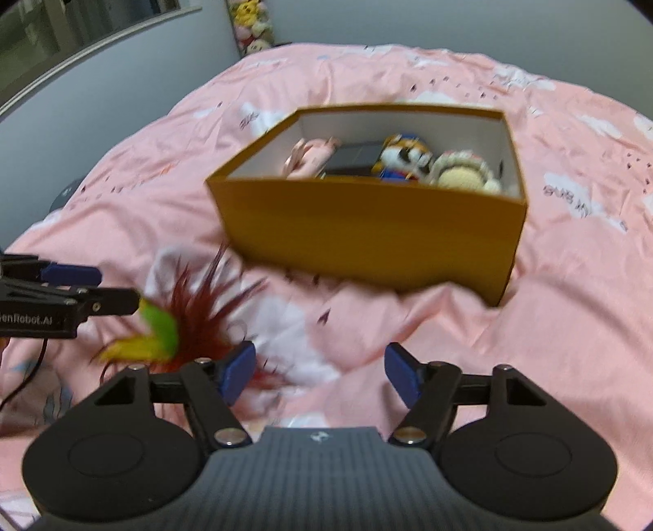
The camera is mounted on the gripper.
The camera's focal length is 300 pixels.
**Find the depth of pixel [524, 235].**
0.261 meters

**Find the depth of pixel [470, 159].**
0.280 meters

**Find the depth of pixel [80, 247].**
0.262 meters

**Find the depth of pixel [380, 327].**
0.252 meters

**Find the depth of pixel [164, 305].**
0.254 meters

**Find the depth of pixel [548, 134].**
0.426 meters

